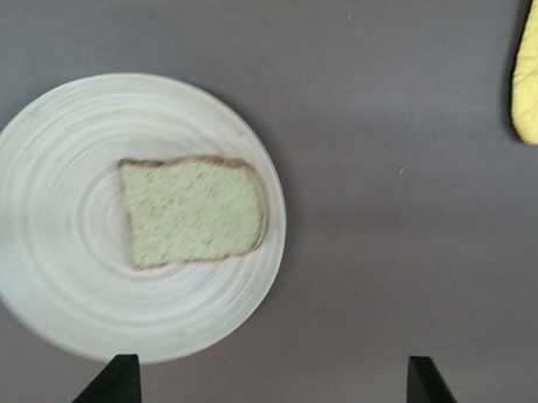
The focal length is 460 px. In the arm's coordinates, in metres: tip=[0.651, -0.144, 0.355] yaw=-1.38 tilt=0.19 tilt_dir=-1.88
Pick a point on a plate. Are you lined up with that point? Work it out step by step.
Plate: at (49, 223)
Spot straight below the gripper: (240, 218)
Offset right in the image ~ -0.196 m
Offset up in the image ~ -0.001 m
Image right, in the arm's axes = (cos(yaw), sin(yaw)) = (cos(-1.38), sin(-1.38)) = (0.190, -0.982)
Image up, in the arm's axes = (-sin(yaw), cos(yaw)) = (0.982, 0.190)
Move = offset right * image right + offset up * image up = -0.196 * (0.190, -0.982) + (-0.001) * (0.982, 0.190) = (-0.038, 0.192) m
Goal = tip + move = (0.651, -0.144) + (-0.038, 0.192) = (0.613, 0.048) m
Length of the move = sqrt((-0.038)**2 + 0.192**2) = 0.196 m
Lined up (within 0.02 m)? 0.196 >= 0.02, so no
